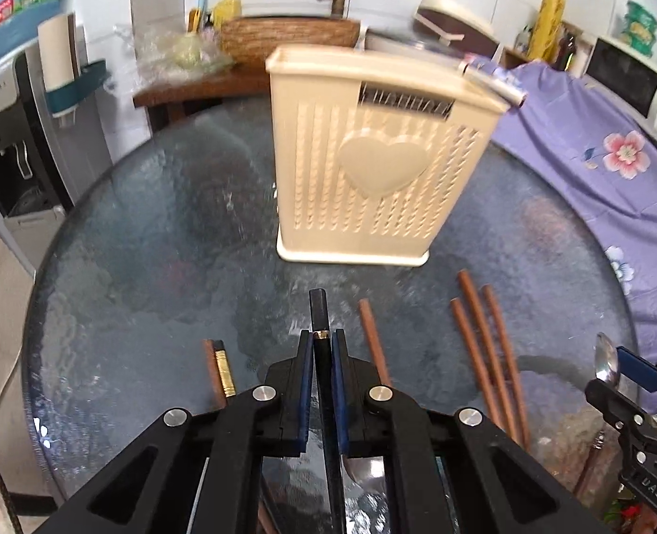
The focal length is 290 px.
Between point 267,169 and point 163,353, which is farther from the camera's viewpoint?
point 267,169

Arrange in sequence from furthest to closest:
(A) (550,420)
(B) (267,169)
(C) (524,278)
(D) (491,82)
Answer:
(D) (491,82), (B) (267,169), (C) (524,278), (A) (550,420)

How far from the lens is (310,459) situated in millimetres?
151

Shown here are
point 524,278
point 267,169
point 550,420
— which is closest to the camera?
point 550,420

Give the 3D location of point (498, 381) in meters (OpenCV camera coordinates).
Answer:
(0.133, 0.090, 0.185)

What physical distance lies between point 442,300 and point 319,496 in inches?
7.10

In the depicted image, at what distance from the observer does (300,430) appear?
6.6 cm

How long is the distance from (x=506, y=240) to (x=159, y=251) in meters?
0.37

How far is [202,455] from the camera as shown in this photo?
0.06 meters

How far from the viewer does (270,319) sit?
0.21 meters

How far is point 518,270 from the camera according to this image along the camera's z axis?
10.57 inches

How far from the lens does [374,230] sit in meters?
0.22

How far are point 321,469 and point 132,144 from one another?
924 millimetres

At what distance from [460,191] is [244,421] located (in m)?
0.19

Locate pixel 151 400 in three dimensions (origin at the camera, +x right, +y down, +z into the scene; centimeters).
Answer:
(-12.2, 9.3, 15.8)

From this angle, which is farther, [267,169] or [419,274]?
[267,169]

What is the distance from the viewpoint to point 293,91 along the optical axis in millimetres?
129

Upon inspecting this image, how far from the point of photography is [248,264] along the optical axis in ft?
0.78

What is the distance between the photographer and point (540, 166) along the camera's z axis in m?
0.58

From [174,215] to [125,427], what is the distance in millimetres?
207

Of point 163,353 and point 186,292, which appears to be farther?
point 186,292

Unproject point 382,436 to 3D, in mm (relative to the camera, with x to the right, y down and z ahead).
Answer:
(14, 43, 63)

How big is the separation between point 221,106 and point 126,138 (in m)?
0.46
